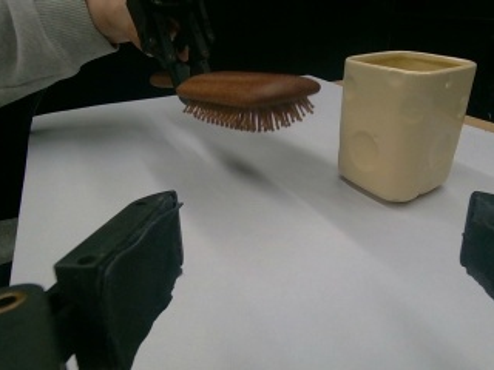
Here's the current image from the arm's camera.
Prompt: Would the hairbrush have to move leftward in the image to sit directly above or below the cup? Answer in JSON.
Response: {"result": "no"}

Prompt: Which side of the image centre is crowded by the cup, right or left? Answer in JSON.
Response: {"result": "right"}

